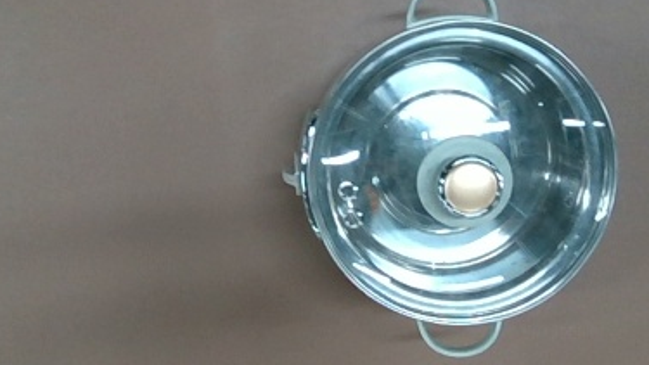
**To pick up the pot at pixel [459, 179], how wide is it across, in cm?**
24.3 cm

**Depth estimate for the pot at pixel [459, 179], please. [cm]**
47.3 cm

